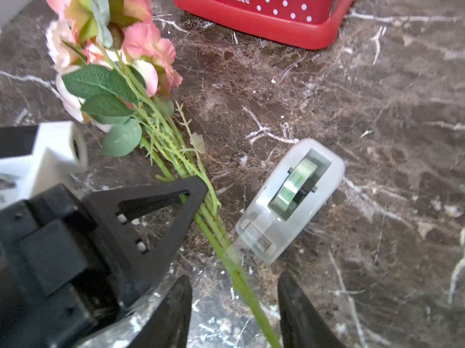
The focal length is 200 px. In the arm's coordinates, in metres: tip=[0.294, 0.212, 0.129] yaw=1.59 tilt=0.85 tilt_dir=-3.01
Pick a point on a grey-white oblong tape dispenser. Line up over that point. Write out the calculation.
Grey-white oblong tape dispenser: pixel (304, 180)
Where the gripper would land: (249, 269)
Offset right in the picture: about 0.051 m
Offset up in the picture: about 0.069 m
Picture right, in the arm's axes = (cos(yaw), sin(yaw)) = (cos(1.59), sin(1.59)) = (-0.019, 1.000)
Picture up, in the arm's axes = (-sin(yaw), cos(yaw)) = (-1.000, -0.019)
Move = offset right * picture right + offset up * picture up = 0.051 * (-0.019, 1.000) + 0.069 * (-1.000, -0.019) = (-0.070, 0.050) m
New position = tip + move = (0.294, 0.212) + (-0.070, 0.050) = (0.224, 0.262) m
Distance to move = sqrt((-0.070)^2 + 0.050^2) = 0.086 m
Lined up before moving (within 0.02 m)? 0.086 >= 0.02, so no
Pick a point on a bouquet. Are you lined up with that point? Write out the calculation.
Bouquet: pixel (110, 52)
Where the gripper would land: (249, 269)
Offset right in the picture: about -0.106 m
Offset up in the picture: about 0.158 m
Picture right, in the arm's axes = (cos(yaw), sin(yaw)) = (cos(1.59), sin(1.59)) = (-0.019, 1.000)
Picture up, in the arm's axes = (-sin(yaw), cos(yaw)) = (-1.000, -0.019)
Move = offset right * picture right + offset up * picture up = -0.106 * (-0.019, 1.000) + 0.158 * (-1.000, -0.019) = (-0.156, -0.109) m
New position = tip + move = (0.294, 0.212) + (-0.156, -0.109) = (0.138, 0.103) m
Distance to move = sqrt((-0.156)^2 + (-0.109)^2) = 0.190 m
Lined up (within 0.02 m)? 0.190 >= 0.02, so no
